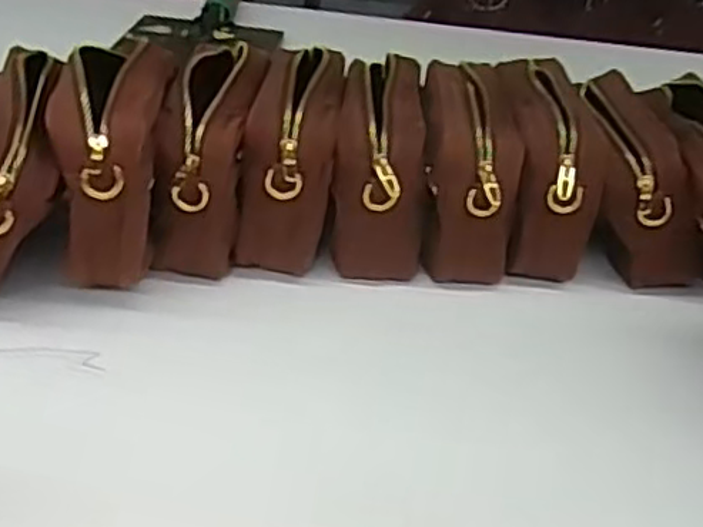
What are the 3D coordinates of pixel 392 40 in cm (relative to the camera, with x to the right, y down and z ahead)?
(5.5, -29.7, 117.2)

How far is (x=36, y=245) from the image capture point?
57.7cm

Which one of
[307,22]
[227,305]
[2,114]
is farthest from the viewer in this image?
[307,22]

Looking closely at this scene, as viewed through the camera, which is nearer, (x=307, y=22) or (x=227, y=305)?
(x=227, y=305)

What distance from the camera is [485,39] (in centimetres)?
115.0

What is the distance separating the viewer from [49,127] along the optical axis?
1.723 feet

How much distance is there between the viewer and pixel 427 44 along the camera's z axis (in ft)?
3.799

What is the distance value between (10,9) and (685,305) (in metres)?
1.069

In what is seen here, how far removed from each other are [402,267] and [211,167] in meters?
0.161

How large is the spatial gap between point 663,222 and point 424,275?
0.175 m

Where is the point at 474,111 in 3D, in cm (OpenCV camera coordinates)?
(8.5, -10.5, 60.9)

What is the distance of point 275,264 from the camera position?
2.061 ft

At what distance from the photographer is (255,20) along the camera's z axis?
1204mm

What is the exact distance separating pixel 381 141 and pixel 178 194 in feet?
0.457

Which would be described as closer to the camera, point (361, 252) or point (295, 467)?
point (295, 467)

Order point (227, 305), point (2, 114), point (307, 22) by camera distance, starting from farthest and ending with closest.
point (307, 22) > point (227, 305) > point (2, 114)

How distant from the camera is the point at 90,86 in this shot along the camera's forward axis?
54.9 cm

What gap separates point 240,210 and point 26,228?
0.140m

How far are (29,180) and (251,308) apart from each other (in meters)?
0.163

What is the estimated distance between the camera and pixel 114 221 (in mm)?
541

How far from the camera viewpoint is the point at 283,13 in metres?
1.229

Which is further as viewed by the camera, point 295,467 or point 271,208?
point 271,208

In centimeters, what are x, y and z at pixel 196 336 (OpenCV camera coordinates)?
(-9.9, 4.7, 56.2)
